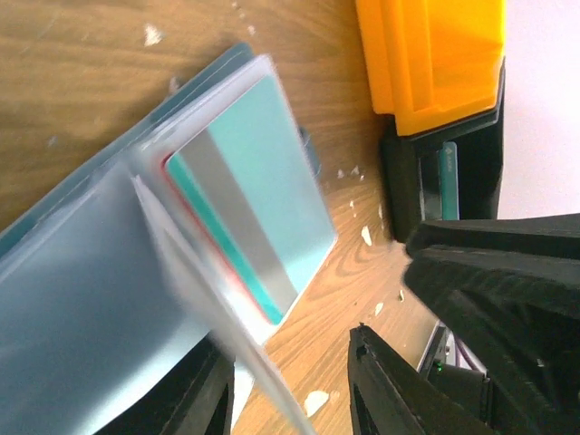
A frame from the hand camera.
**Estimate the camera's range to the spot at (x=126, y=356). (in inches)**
3.8in

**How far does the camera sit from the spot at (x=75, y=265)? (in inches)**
3.4in

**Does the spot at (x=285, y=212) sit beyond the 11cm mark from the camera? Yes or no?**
yes

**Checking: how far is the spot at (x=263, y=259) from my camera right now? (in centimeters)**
13.2cm

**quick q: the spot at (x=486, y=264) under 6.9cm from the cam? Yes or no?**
no

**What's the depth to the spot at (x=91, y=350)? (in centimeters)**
9.0cm

